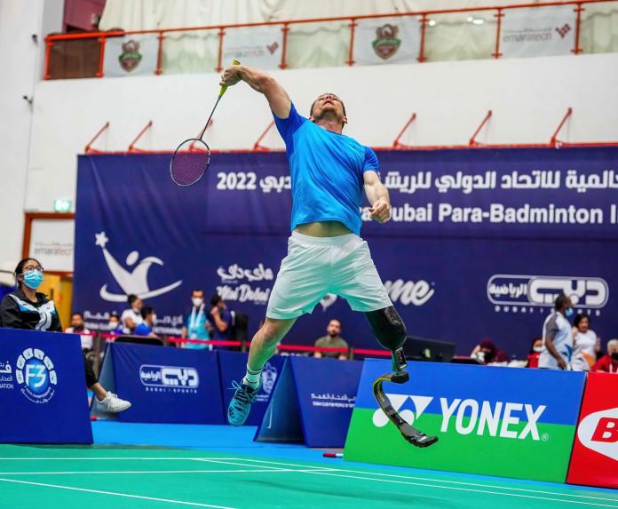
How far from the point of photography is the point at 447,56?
20422 millimetres

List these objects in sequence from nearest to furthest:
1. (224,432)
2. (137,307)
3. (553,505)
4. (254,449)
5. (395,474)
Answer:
(553,505) → (395,474) → (254,449) → (224,432) → (137,307)

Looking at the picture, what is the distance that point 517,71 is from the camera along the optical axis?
65.0ft

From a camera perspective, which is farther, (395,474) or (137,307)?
(137,307)

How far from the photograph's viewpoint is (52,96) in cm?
2452

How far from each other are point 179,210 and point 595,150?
8.29 metres

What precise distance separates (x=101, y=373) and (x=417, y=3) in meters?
11.0

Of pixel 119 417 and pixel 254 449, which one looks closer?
pixel 254 449

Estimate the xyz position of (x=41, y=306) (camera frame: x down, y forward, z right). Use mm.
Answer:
(482, 9922, -2462)

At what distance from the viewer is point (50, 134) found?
24469 millimetres

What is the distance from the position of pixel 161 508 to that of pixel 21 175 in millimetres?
20691

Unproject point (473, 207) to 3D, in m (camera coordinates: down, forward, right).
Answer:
(-0.84, 19.19, 2.93)

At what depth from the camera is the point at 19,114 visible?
24.9 meters

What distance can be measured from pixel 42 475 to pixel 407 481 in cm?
268

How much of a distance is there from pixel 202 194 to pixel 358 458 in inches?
502

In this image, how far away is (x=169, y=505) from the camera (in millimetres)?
5352

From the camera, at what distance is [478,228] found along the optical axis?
19.2 meters

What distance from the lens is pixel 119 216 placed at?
878 inches

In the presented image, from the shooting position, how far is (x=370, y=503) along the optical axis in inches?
240

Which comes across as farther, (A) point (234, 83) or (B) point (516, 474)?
(B) point (516, 474)

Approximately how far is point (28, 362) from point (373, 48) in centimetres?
1335

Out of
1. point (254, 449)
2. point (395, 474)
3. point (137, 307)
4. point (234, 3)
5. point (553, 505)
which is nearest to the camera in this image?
point (553, 505)

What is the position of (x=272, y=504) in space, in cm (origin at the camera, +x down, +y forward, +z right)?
(133, 576, -20)
